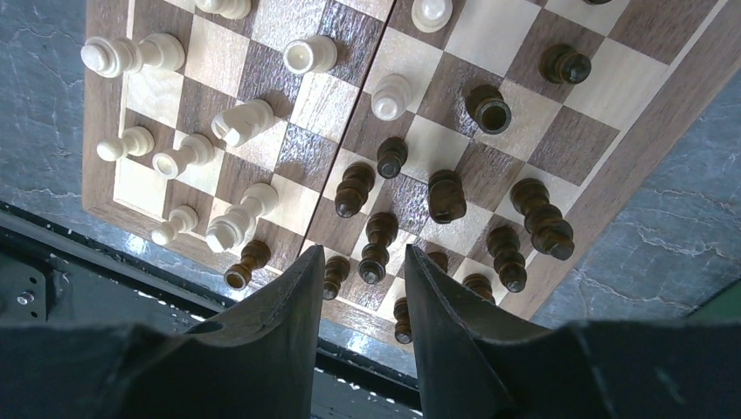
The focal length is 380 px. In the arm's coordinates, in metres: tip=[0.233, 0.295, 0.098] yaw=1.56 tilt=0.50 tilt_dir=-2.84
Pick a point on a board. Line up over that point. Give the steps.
Board: pixel (578, 122)
Spot straight below the gripper: (383, 198)
Gap right in the image ≈ 0.091 m
Gap up in the image ≈ 0.043 m
Image right, in the arm's axes = (cos(yaw), sin(yaw)) = (cos(1.56), sin(1.56)) = (0.011, 1.000)
Image up, in the arm's axes = (-sin(yaw), cos(yaw)) = (-1.000, 0.011)
Move = gap right × image right + gap up × image up = 0.091 × (0.011, 1.000) + 0.043 × (-1.000, 0.011) = (-0.042, 0.091) m
Goal = tip + move = (0.233, 0.295) + (-0.042, 0.091) = (0.191, 0.386) m
Length of the move = √((-0.042)² + 0.091²) = 0.100 m
Lined up to begin with (within 0.02 m)? 0.100 ≥ 0.02, so no
